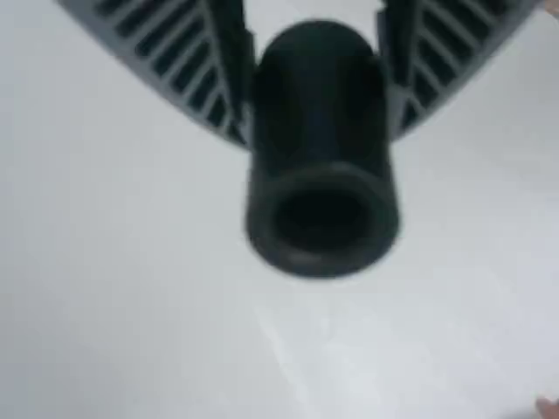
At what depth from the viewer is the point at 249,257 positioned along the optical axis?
9.50 inches

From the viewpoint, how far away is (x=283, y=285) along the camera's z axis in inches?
9.72

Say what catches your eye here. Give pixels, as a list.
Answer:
- black sleeve [322,175]
- white sheet [132,305]
